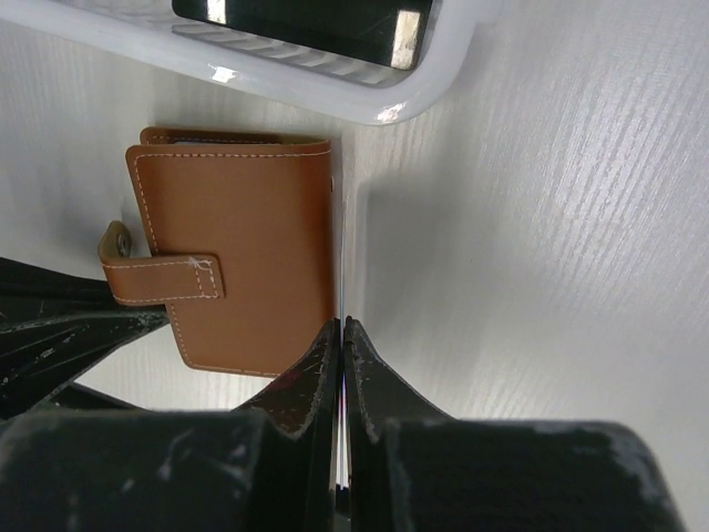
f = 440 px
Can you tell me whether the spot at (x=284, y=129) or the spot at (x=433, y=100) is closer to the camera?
The spot at (x=433, y=100).
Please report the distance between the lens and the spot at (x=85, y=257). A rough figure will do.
220mm.
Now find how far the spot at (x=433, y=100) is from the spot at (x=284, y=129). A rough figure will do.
72mm.
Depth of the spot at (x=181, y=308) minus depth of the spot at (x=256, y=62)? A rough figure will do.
70mm.
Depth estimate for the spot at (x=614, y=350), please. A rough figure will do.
159mm.
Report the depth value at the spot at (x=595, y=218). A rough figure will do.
142mm.
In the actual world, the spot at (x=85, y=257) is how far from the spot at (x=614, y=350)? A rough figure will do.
244mm.
